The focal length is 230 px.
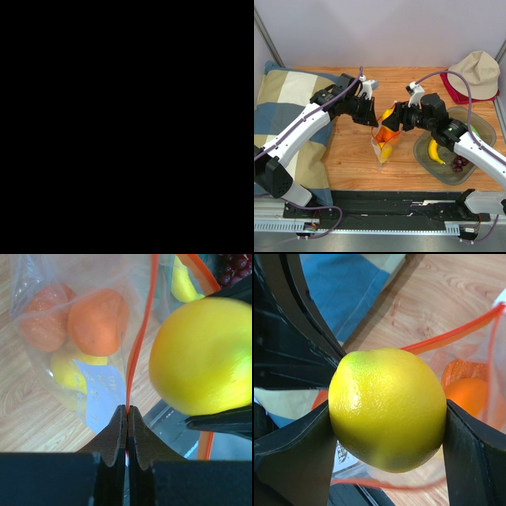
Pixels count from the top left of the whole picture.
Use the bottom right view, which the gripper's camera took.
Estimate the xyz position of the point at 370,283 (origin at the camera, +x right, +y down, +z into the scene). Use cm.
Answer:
(-1.7, -18.3, 42.6)

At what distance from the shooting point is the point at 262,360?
15.3 centimetres

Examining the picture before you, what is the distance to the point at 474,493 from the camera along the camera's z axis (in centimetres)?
8.2

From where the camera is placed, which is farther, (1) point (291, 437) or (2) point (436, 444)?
(2) point (436, 444)

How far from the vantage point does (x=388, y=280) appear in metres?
0.429

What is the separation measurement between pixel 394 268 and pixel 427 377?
0.369 m

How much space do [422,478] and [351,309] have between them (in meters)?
0.321

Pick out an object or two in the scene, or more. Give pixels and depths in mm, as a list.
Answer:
- lemon (388, 406): 103 mm

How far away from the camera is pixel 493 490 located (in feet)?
0.216

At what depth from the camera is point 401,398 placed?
0.103 metres

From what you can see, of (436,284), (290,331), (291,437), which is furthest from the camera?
(436,284)

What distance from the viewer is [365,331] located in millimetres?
484

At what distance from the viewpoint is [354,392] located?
0.107 m

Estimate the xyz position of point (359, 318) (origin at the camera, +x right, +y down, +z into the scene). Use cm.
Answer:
(-3.9, -12.1, 43.9)

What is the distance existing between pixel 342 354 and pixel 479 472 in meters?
0.124

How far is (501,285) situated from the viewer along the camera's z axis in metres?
0.346

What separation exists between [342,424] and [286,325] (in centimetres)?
7.3

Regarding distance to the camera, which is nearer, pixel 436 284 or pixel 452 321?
pixel 452 321
